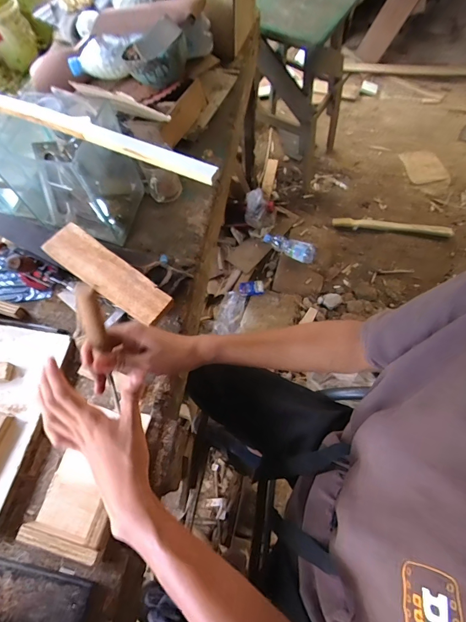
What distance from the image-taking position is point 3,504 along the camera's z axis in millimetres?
482

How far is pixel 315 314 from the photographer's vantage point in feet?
4.612

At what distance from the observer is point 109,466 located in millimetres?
352

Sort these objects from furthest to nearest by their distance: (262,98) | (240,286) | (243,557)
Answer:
1. (262,98)
2. (240,286)
3. (243,557)

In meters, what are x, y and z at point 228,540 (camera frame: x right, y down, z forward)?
(-0.013, 0.720, 1.102)

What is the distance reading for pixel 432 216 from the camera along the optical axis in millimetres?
1700

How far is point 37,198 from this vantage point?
2.061ft

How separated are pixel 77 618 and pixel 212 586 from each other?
0.215 m

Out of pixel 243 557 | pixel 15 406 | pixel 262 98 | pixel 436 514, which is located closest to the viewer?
pixel 436 514

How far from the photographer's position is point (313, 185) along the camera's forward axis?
71.20 inches

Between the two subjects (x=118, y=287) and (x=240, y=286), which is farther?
(x=240, y=286)

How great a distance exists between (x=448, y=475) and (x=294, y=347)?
0.233 metres

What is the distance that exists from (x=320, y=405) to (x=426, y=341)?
351 mm

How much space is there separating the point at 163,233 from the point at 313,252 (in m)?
0.954

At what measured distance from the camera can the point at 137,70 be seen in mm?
703

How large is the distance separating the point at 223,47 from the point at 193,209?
22.49 inches

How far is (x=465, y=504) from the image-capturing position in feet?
0.746

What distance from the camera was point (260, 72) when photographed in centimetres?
130.2

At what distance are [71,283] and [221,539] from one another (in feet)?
3.112

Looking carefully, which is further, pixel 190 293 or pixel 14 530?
pixel 190 293

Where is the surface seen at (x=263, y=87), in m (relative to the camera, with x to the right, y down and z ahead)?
(0.185, -1.372, 2.064)

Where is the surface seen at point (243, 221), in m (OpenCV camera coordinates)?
(0.051, -0.424, 1.601)

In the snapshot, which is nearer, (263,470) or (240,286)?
(263,470)
